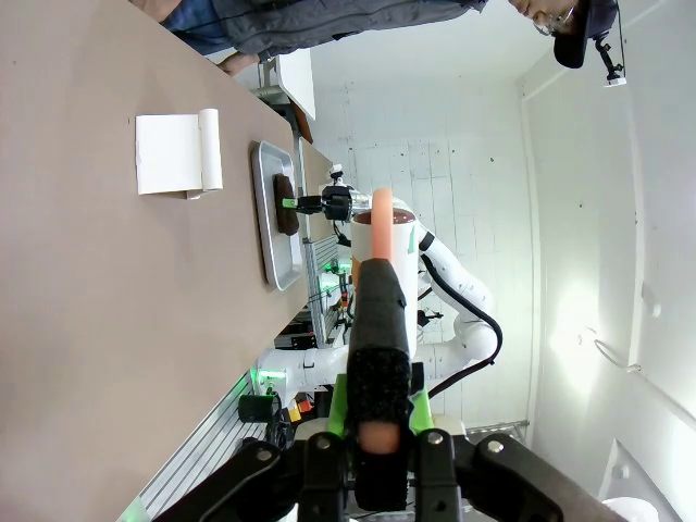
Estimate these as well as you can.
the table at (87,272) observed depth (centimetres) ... 33.9
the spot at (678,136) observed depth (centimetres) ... 145.2
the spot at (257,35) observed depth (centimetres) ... 72.1
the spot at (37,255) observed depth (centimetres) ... 27.1
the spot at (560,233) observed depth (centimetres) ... 319.5
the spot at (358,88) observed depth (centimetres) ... 372.3
